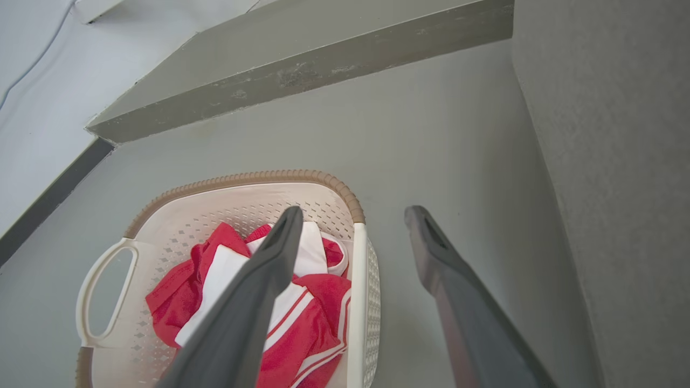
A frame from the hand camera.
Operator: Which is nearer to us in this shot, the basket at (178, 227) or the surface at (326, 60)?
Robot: basket at (178, 227)
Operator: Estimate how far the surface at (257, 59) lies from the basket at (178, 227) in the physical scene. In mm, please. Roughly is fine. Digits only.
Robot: 368
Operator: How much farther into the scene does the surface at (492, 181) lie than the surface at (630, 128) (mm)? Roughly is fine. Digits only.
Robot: 215
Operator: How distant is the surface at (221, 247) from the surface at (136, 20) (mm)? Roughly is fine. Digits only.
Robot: 637
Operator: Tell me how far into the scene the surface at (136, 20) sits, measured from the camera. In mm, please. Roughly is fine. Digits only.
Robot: 588
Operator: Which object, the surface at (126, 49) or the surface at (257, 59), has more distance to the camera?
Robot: surface at (126, 49)
